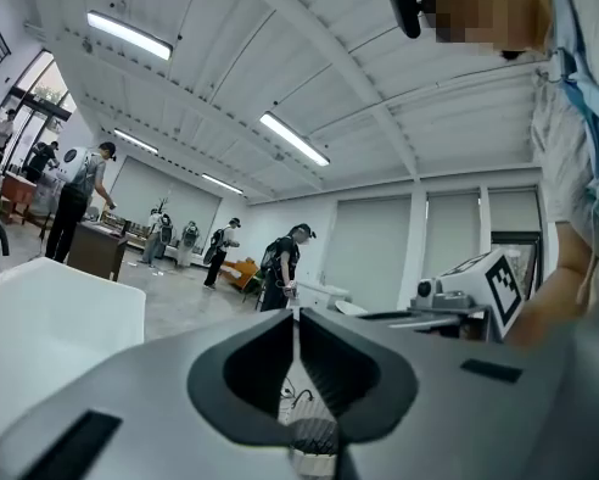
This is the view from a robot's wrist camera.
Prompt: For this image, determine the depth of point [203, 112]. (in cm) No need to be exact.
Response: 212 cm

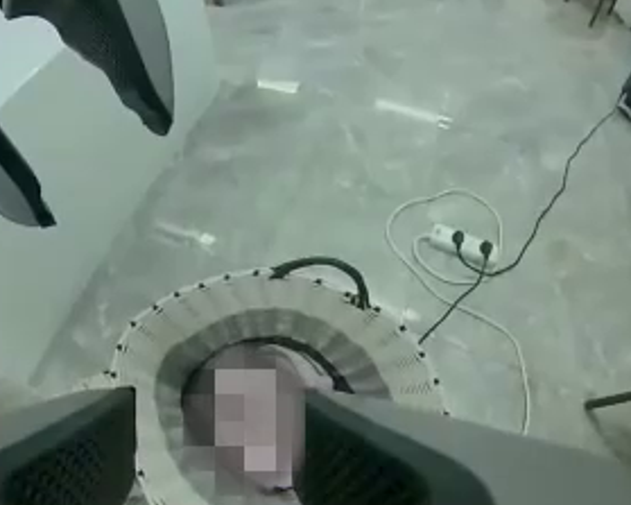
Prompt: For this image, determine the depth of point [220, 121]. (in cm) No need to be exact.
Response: 122 cm

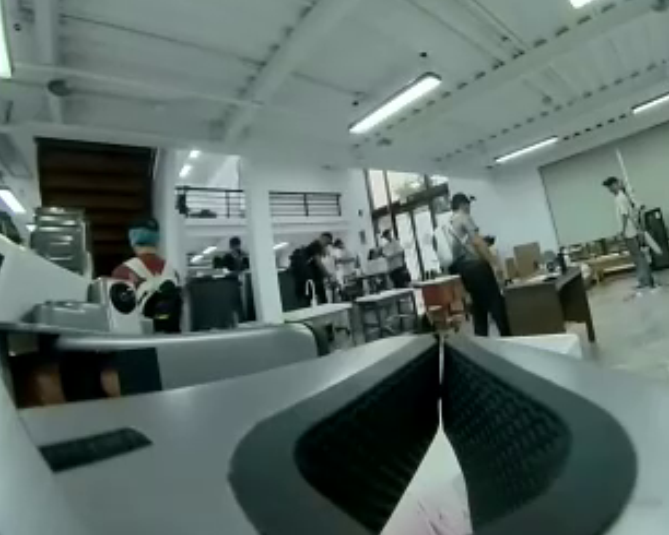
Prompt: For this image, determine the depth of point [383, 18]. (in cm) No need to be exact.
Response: 196 cm

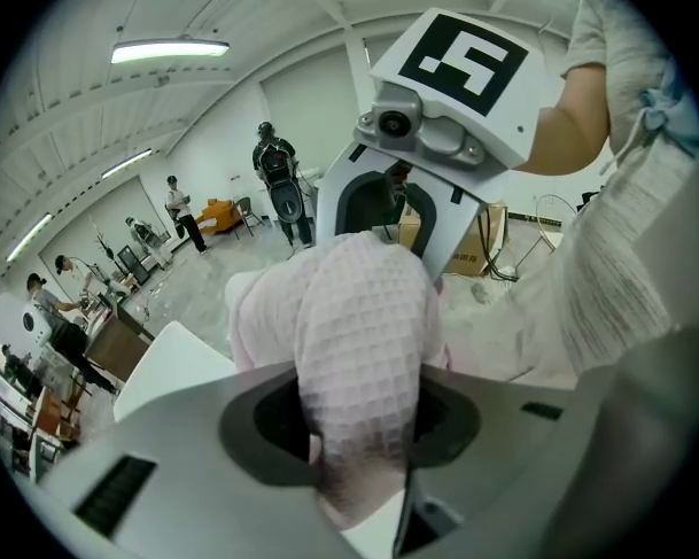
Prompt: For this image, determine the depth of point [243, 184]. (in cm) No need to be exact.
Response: 305 cm

